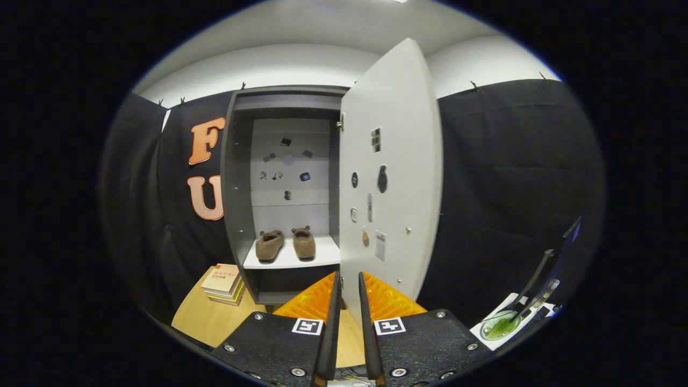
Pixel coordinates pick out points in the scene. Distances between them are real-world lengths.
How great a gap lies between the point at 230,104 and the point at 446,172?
118.2 cm

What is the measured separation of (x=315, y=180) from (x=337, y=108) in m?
0.38

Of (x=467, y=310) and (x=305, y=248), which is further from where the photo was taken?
(x=467, y=310)

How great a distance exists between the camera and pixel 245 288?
0.68m

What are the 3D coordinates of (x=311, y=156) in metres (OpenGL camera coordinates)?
(-0.166, 0.227, -0.753)

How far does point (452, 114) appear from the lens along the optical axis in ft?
2.85

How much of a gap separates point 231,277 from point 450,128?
1587 millimetres

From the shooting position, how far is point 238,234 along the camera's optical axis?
48.7 centimetres

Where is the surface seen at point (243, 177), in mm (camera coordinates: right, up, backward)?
(-397, 99, -576)

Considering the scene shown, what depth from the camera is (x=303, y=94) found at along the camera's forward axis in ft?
1.46

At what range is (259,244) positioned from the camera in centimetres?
47.5

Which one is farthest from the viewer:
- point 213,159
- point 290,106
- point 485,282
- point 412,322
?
point 213,159

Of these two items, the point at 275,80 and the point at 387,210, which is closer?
the point at 387,210

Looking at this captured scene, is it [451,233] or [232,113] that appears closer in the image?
[232,113]

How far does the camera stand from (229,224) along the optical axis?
1.407 ft

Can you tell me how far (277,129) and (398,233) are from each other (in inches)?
28.69

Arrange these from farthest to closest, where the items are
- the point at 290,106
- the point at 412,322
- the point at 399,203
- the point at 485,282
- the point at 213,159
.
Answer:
the point at 213,159, the point at 485,282, the point at 290,106, the point at 399,203, the point at 412,322

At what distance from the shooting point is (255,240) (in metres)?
0.68

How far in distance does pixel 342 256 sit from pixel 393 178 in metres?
0.36

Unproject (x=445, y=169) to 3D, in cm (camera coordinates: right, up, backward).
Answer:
(63.4, 23.1, -101.0)

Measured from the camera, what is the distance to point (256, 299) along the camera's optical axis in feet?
1.60

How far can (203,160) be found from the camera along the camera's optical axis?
0.82m

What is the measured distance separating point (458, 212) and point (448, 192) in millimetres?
162
